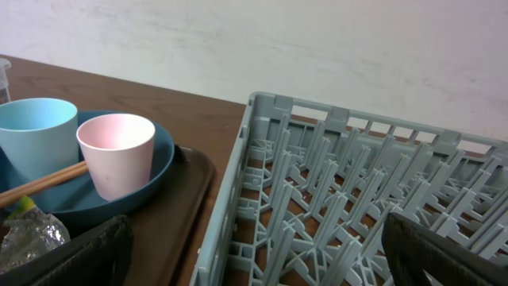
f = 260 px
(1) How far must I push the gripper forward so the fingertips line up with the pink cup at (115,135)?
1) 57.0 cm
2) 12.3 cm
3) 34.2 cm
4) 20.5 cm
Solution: 4) 20.5 cm
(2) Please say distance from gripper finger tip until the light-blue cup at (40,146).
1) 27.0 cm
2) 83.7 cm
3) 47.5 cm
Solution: 1) 27.0 cm
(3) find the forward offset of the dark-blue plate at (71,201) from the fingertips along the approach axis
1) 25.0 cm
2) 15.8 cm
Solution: 2) 15.8 cm
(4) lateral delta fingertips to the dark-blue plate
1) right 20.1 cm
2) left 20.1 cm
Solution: 2) left 20.1 cm
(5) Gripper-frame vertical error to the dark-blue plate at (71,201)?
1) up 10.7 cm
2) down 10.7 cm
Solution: 2) down 10.7 cm
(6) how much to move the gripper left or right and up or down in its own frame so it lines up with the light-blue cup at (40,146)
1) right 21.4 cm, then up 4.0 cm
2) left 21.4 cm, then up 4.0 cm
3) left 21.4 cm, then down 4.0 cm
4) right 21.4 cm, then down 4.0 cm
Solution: 3) left 21.4 cm, then down 4.0 cm
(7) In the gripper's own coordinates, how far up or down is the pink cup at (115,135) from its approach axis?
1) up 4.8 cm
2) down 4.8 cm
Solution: 2) down 4.8 cm
